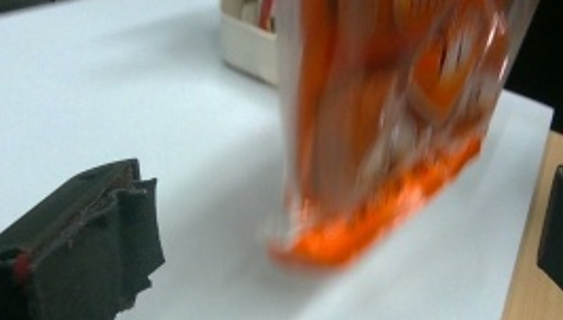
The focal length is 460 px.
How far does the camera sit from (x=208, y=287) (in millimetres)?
245

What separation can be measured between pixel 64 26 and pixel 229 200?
0.938 feet

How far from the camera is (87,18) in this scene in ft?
1.595

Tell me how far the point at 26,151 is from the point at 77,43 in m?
0.169

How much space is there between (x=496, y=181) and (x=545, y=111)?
0.176 m

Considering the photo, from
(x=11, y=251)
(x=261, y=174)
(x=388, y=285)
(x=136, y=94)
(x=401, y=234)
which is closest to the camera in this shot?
(x=11, y=251)

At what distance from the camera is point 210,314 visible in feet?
0.761

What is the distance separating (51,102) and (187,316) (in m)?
0.216

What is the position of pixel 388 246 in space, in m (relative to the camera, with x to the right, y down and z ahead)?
(0.068, 0.056, 0.290)

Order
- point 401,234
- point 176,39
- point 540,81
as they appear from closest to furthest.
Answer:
point 401,234, point 176,39, point 540,81

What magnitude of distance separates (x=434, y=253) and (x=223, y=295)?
0.140 metres

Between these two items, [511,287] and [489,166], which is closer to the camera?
[511,287]

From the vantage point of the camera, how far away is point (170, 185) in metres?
0.303

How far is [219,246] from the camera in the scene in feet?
0.880

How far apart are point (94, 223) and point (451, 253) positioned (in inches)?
10.54

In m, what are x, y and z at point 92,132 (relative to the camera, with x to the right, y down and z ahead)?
(-0.135, -0.019, 0.334)

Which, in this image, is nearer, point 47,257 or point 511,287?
point 47,257

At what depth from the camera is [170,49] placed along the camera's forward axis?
0.456 meters

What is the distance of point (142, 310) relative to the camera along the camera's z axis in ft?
0.747

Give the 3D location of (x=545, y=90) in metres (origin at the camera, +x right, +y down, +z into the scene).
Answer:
(0.308, -0.082, 0.524)

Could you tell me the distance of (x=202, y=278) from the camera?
0.248 meters

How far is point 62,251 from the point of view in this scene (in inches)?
2.54

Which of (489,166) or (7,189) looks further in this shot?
(489,166)
